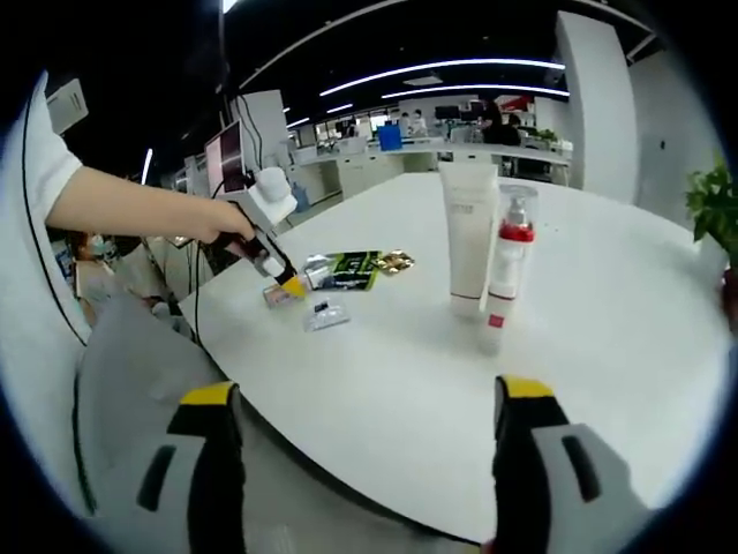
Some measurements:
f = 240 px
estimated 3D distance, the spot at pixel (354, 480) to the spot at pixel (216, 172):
90.1 cm
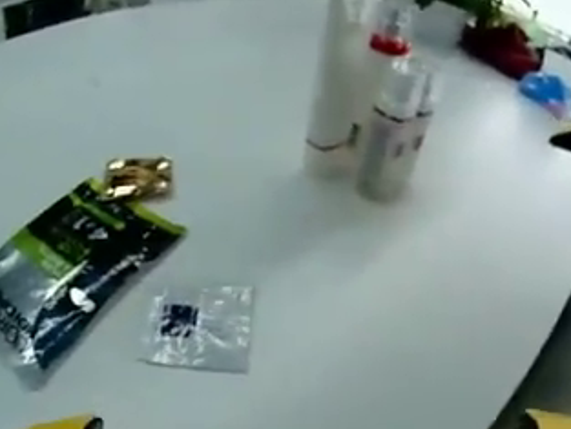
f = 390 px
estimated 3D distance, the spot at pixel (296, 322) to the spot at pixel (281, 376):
3.9 cm
